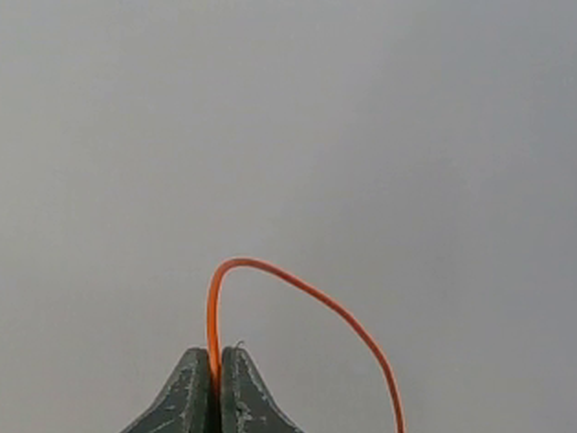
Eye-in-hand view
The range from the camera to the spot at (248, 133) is 0.33m.
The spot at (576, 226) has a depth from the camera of 0.33m.
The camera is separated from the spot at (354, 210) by 0.34m.
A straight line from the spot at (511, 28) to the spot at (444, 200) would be 0.08m long.
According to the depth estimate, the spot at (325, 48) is 0.31m from the camera.
